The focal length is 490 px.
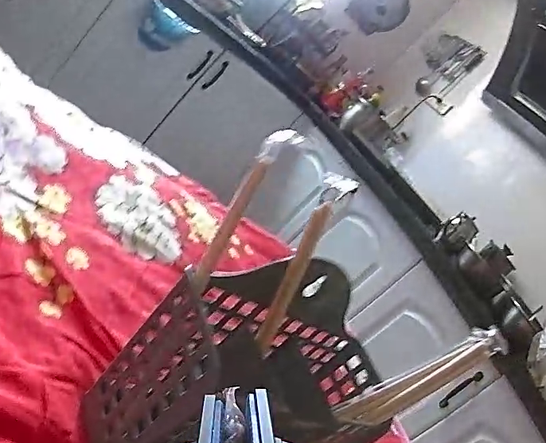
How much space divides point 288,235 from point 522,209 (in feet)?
2.944

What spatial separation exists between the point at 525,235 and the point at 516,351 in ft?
2.455

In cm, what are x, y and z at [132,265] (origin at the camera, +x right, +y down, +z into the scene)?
(-12.4, 3.7, 42.2)

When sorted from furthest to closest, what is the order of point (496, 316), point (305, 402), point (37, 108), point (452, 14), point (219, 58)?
point (452, 14) > point (219, 58) > point (496, 316) > point (37, 108) > point (305, 402)

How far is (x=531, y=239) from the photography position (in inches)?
63.45

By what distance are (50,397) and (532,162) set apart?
1916 mm

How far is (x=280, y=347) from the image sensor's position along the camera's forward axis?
32.7cm

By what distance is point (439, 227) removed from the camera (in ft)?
5.500

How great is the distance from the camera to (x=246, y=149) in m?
1.871

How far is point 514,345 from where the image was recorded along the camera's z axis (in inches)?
41.61

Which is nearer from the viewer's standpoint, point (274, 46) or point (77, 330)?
point (77, 330)

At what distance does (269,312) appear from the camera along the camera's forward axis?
284mm

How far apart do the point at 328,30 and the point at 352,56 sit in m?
0.207

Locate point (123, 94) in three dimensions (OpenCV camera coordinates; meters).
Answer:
(-0.485, -0.438, 1.555)

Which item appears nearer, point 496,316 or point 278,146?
point 278,146

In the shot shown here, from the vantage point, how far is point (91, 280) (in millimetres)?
370

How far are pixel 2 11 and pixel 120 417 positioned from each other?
1.440m

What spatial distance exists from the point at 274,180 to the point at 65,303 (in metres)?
1.515

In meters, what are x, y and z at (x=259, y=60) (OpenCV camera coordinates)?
(-0.037, -0.566, 1.662)

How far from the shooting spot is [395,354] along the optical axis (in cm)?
120.3

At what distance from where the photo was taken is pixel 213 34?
1.542 metres

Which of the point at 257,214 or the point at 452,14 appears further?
the point at 452,14

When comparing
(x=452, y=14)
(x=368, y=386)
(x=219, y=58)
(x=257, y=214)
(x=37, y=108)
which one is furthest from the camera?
(x=452, y=14)
